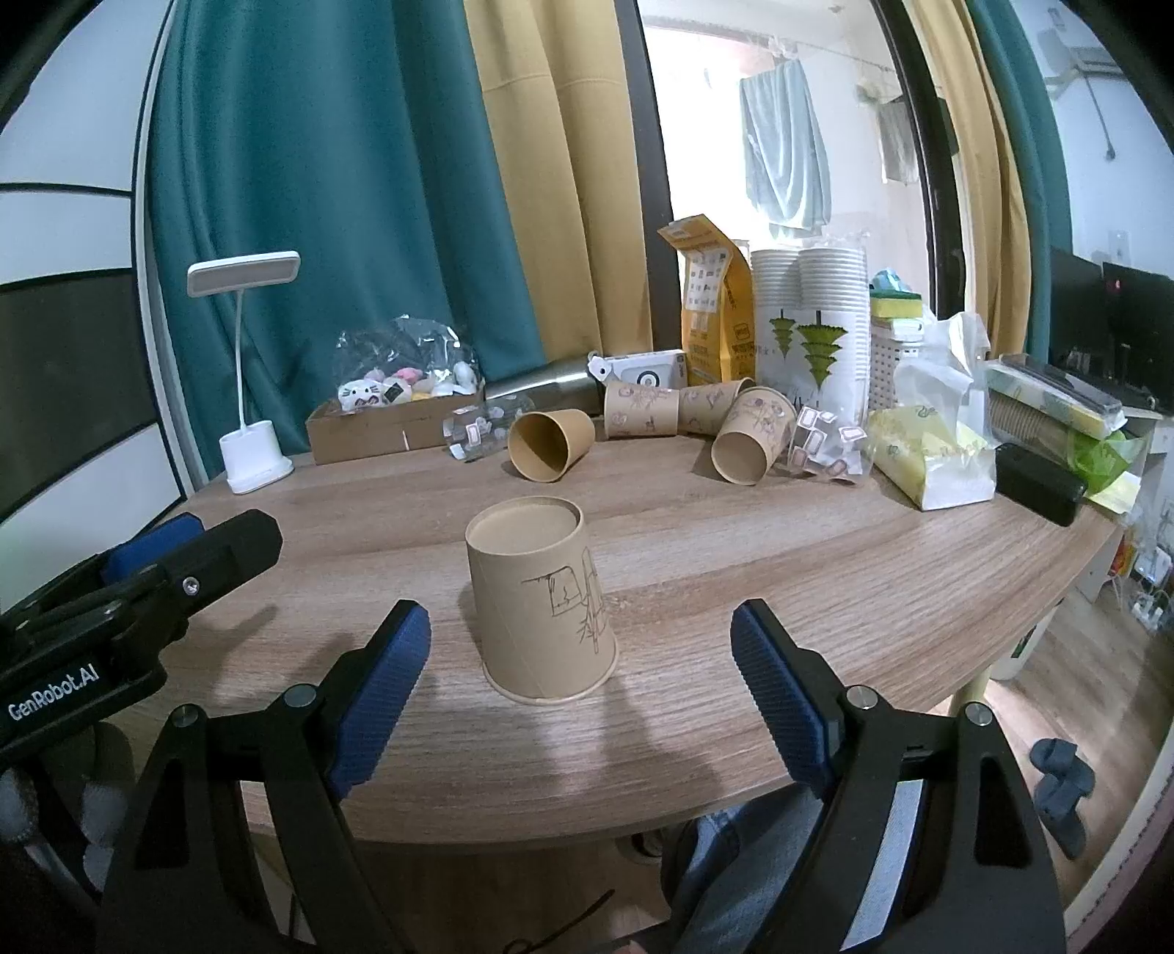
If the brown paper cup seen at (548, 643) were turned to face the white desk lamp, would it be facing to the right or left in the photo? left
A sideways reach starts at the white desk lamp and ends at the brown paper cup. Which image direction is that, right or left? right
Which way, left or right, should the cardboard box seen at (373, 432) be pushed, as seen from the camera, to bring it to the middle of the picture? right
